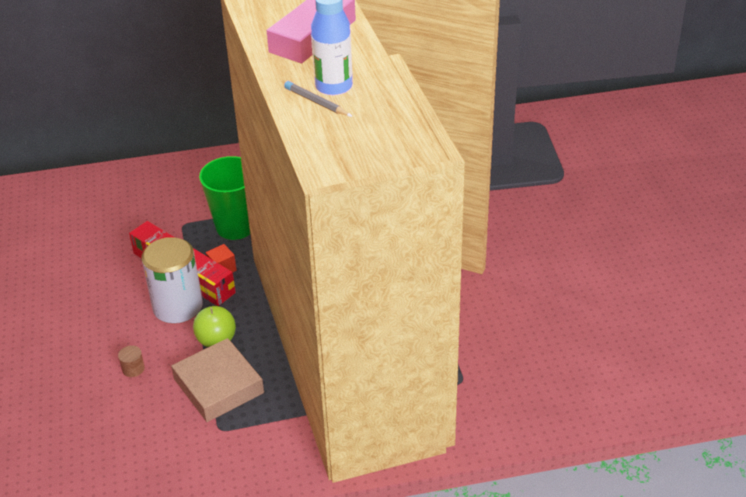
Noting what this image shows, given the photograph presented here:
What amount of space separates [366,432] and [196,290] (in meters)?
0.389

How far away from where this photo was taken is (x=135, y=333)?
168.7 cm

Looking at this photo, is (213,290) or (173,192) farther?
(173,192)

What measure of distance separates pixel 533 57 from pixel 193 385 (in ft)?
2.462

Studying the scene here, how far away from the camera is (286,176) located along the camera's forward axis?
1.267m

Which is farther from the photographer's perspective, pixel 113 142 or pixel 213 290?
pixel 113 142

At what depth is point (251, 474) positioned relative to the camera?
4.893 ft

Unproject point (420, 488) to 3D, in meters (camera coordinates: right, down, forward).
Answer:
(0.060, 0.309, 1.488)

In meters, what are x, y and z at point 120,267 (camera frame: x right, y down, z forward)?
(-0.390, 0.029, 1.794)

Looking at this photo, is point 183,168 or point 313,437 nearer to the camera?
point 313,437

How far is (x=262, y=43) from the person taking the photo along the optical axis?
1.382 meters

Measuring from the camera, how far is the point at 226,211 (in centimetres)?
178.6

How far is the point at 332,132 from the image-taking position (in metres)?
1.245

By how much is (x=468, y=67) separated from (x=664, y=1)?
0.457 meters

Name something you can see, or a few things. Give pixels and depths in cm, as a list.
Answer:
- cup (226, 203): 177.1 cm
- cube (223, 257): 175.7 cm

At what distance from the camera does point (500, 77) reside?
182.8cm

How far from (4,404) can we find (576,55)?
1016mm

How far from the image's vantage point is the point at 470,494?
2557 millimetres
